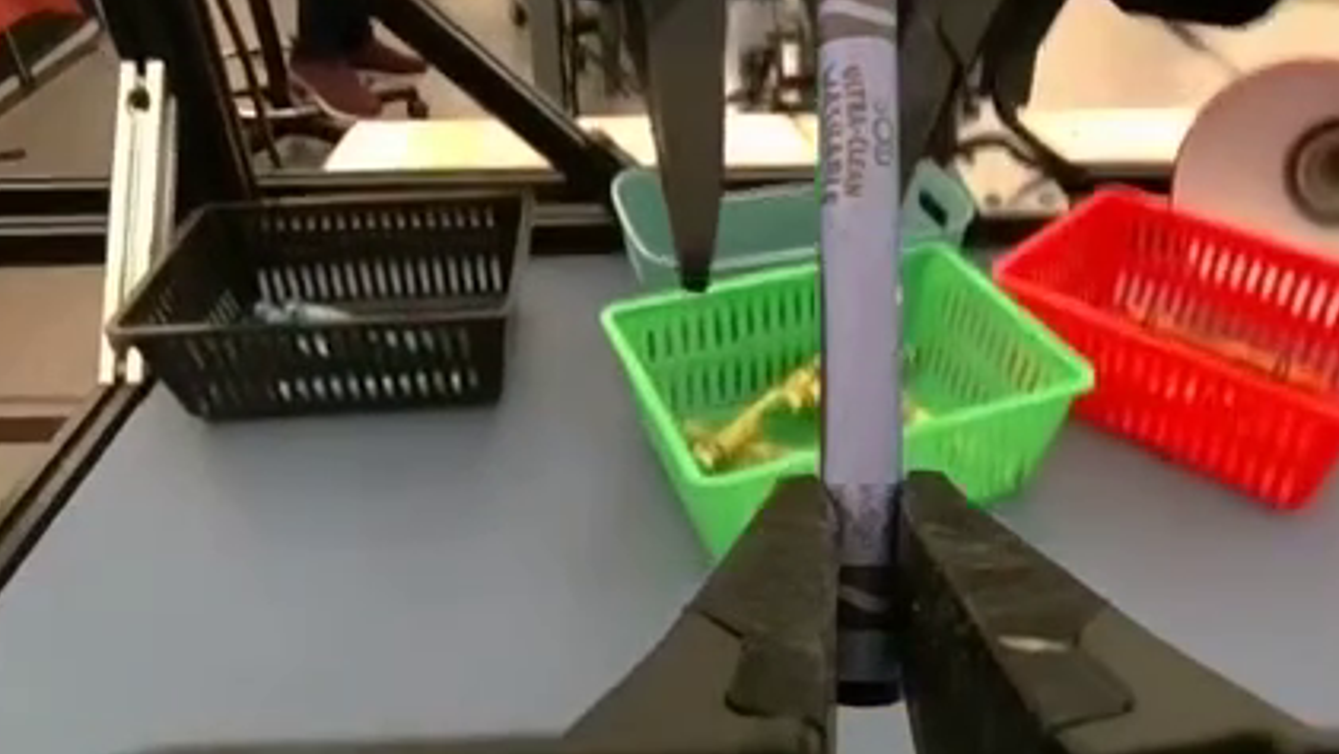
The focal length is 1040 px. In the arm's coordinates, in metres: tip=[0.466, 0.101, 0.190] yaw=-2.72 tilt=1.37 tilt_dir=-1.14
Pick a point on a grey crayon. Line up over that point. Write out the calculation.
Grey crayon: at (847, 275)
Spot straight below the gripper: (863, 538)
Error right in the picture: about -0.001 m
Error up in the picture: about 0.014 m
Picture right, in the arm's axes = (cos(yaw), sin(yaw)) = (cos(-2.72), sin(-2.72)) = (-0.912, -0.409)
Picture up, in the arm's axes = (-sin(yaw), cos(yaw)) = (0.409, -0.912)
Move = error right * picture right + error up * picture up = -0.001 * (-0.912, -0.409) + 0.014 * (0.409, -0.912) = (0.007, -0.012) m
New position = tip + move = (0.466, 0.101) + (0.007, -0.012) = (0.473, 0.089) m
Length of the move = sqrt(0.007^2 + (-0.012)^2) = 0.014 m
Lined up before the move (within 0.02 m)? 0.014 < 0.02, so yes
